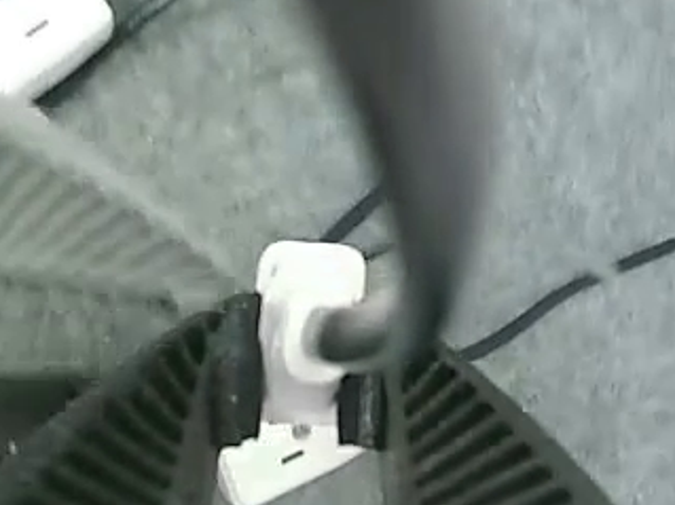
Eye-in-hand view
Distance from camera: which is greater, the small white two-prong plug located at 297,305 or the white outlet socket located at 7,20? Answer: the white outlet socket
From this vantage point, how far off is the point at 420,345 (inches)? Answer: 4.7 inches
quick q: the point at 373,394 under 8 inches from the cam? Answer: yes
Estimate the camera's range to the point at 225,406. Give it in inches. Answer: 4.4 inches
